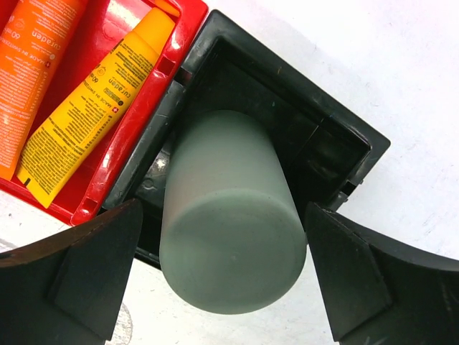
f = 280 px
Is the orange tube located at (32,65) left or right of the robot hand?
Looks like left.

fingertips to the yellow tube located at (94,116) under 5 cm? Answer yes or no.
No

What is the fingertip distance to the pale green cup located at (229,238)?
My estimate: 4.1 cm.

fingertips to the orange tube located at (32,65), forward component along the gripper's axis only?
7.7 cm from the fingertips.

